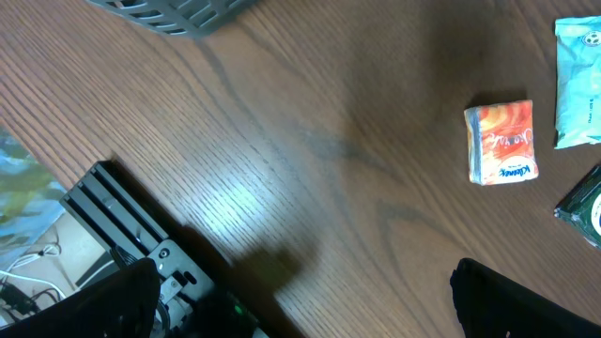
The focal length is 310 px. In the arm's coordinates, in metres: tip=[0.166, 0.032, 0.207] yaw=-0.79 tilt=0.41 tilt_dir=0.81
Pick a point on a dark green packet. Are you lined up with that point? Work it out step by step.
Dark green packet: pixel (578, 207)
Spot straight below the gripper: (304, 191)
Offset right in the image ≈ 0.260 m
Offset up in the image ≈ -0.010 m
Image right, in the arm's axes = (cos(yaw), sin(yaw)) = (cos(-0.79), sin(-0.79)) = (0.704, -0.710)
Image up, in the arm's axes = (-sin(yaw), cos(yaw)) = (0.710, 0.704)
Move = offset right × image right + offset up × image up = 0.260 × (0.704, -0.710) + (-0.010) × (0.710, 0.704) = (0.176, -0.192) m
Goal = tip + move = (0.166, 0.032) + (0.176, -0.192) = (0.342, -0.160) m
Length of the move = √(0.176² + (-0.192)²) = 0.260 m
Lined up (within 0.02 m)? 0.260 ≥ 0.02, so no
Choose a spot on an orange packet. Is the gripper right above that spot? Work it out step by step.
Orange packet: pixel (500, 123)
Spot straight below the gripper: (304, 191)
Offset right in the image ≈ 0.173 m
Offset up in the image ≈ 0.067 m
Image right, in the arm's axes = (cos(yaw), sin(yaw)) = (cos(-0.79), sin(-0.79)) = (0.704, -0.710)
Image up, in the arm's axes = (-sin(yaw), cos(yaw)) = (0.710, 0.704)
Move = offset right × image right + offset up × image up = 0.173 × (0.704, -0.710) + 0.067 × (0.710, 0.704) = (0.169, -0.076) m
Goal = tip + move = (0.166, 0.032) + (0.169, -0.076) = (0.335, -0.044) m
Length of the move = √(0.169² + (-0.076)²) = 0.185 m
Lined up (within 0.02 m)? 0.185 ≥ 0.02, so no
